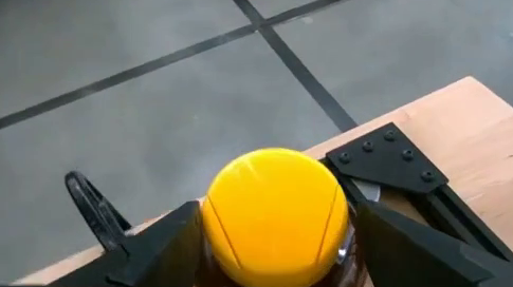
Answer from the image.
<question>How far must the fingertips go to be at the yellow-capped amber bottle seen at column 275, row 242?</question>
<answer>The gap is 14 millimetres.</answer>
